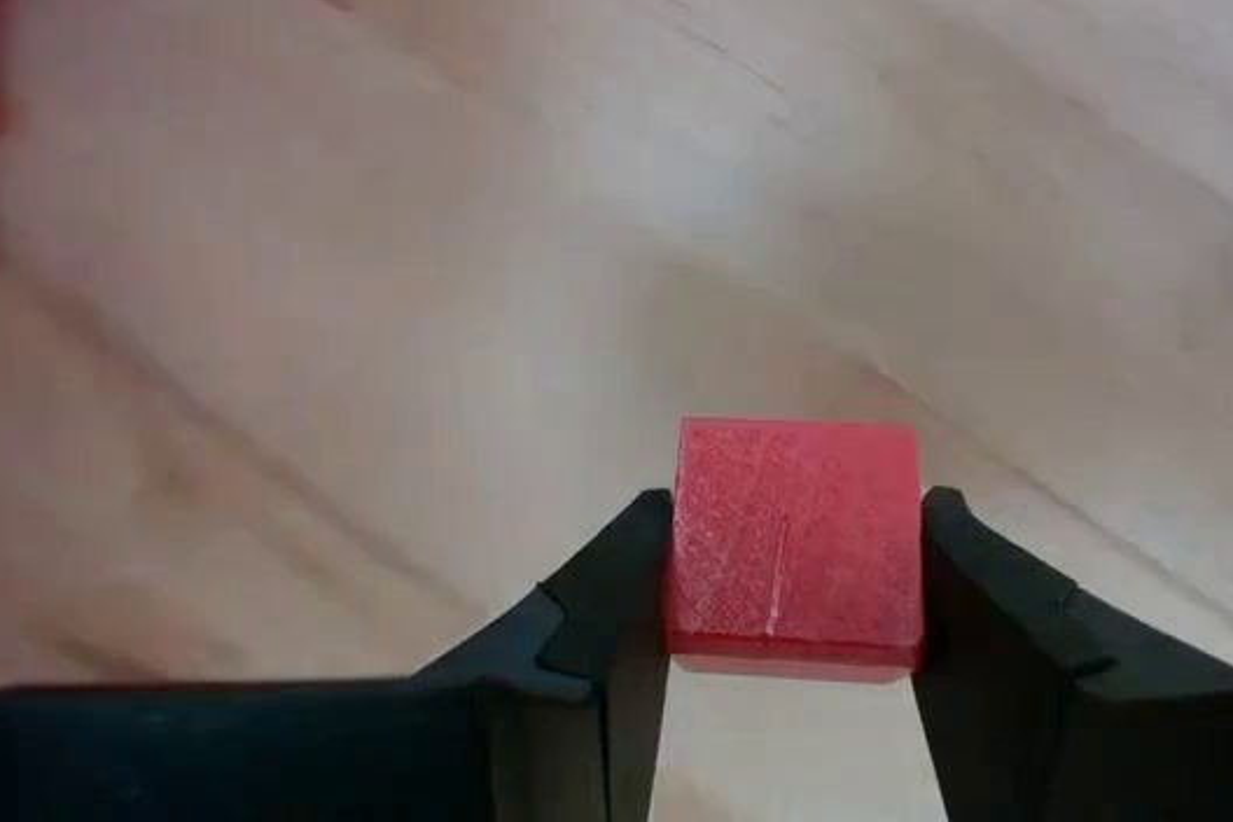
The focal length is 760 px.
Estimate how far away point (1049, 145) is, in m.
0.10
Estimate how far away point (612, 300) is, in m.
0.12
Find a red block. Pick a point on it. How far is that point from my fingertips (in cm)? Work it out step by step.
Where the fingertips would meet: pixel (798, 531), depth ≈ 10.9 cm
Red block: pixel (792, 568), depth ≈ 8.8 cm
Forward = object depth - fingertip depth = 8.8 - 10.9 = -2.1 cm
Right of the fingertips ≈ -0.3 cm
Down from the fingertips ≈ 0.1 cm
Straight-line distance = √(forward² + right² + down²) = √((-2.1)² + (-0.3)² + 0.1²) = 2.1 cm
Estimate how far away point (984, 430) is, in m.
0.12
